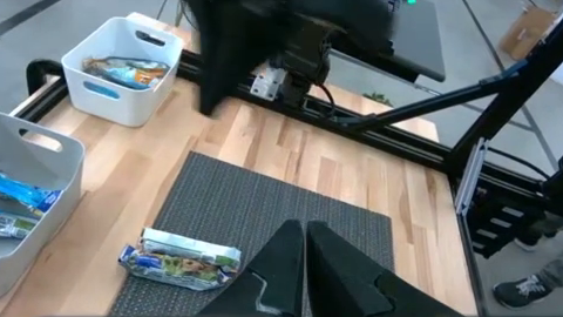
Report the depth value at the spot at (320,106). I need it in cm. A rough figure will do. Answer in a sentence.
The z-distance from the camera to the spot at (320,106) is 79cm.
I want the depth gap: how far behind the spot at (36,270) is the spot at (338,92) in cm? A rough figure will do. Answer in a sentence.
Relative to the camera, the spot at (338,92) is deeper than the spot at (36,270) by 46cm.
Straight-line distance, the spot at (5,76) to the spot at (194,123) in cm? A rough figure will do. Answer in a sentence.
The spot at (194,123) lies at a distance from the spot at (5,76) of about 163cm.
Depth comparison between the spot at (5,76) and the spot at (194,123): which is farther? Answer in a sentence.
Of the spot at (5,76) and the spot at (194,123), the one farther from the camera is the spot at (5,76).
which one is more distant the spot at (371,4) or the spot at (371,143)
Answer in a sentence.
Measured from the camera, the farther of the spot at (371,4) and the spot at (371,143) is the spot at (371,143).
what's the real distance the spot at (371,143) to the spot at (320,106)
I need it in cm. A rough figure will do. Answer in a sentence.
The 3D distance between the spot at (371,143) and the spot at (320,106) comes to 13cm.
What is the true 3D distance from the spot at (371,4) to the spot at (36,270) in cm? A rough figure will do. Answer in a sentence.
From the spot at (371,4) to the spot at (36,270) it is 44cm.
